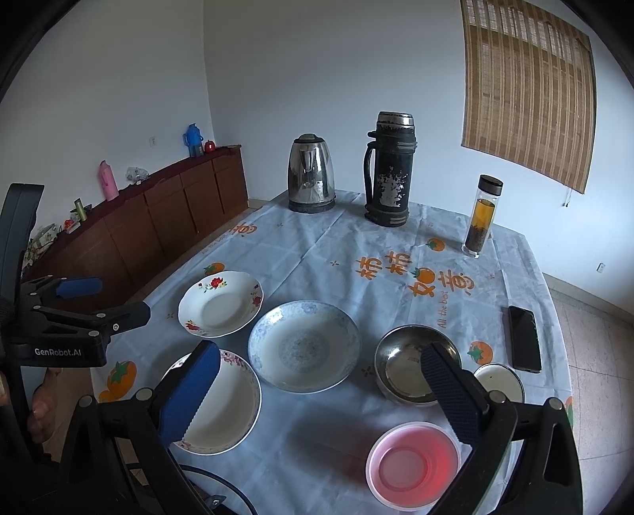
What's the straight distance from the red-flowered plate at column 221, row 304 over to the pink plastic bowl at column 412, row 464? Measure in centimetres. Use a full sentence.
The pink plastic bowl at column 412, row 464 lies at a distance from the red-flowered plate at column 221, row 304 of about 44 cm.
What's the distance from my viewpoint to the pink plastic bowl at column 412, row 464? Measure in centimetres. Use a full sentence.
Along the camera's viewing axis, the pink plastic bowl at column 412, row 464 is 23 cm out.
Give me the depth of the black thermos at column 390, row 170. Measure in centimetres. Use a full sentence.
The black thermos at column 390, row 170 sits 59 cm from the camera.
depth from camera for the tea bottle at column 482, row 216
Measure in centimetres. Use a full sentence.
The image puts the tea bottle at column 482, row 216 at a depth of 51 cm.
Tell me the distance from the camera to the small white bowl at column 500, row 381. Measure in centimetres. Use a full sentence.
The small white bowl at column 500, row 381 appears at a camera distance of 28 cm.
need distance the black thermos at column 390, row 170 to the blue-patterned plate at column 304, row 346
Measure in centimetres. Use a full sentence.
From the black thermos at column 390, row 170 to the blue-patterned plate at column 304, row 346 it is 49 cm.
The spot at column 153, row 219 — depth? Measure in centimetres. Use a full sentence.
The spot at column 153, row 219 appears at a camera distance of 167 cm.
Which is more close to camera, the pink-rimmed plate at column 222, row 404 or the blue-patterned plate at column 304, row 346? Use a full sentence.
Of the pink-rimmed plate at column 222, row 404 and the blue-patterned plate at column 304, row 346, the lower depth value goes to the pink-rimmed plate.
